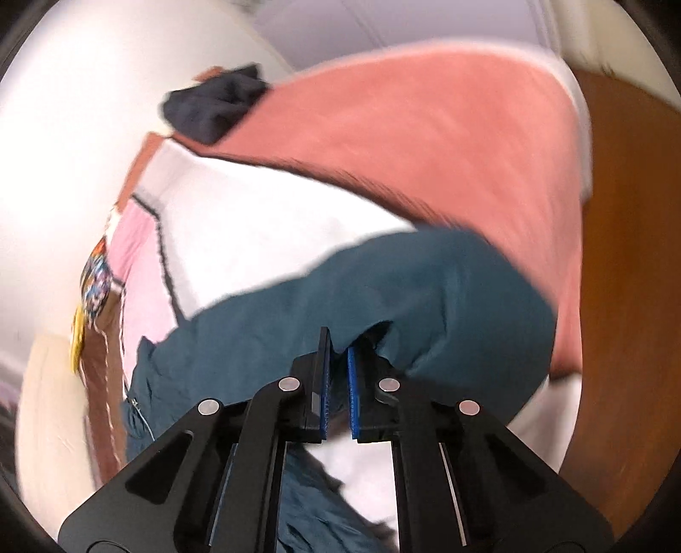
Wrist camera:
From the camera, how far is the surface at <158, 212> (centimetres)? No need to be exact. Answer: around 92cm
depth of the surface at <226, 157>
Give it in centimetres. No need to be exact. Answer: around 67cm
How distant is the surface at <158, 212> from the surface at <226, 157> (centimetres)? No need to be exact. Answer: around 54cm
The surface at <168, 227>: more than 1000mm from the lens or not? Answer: no
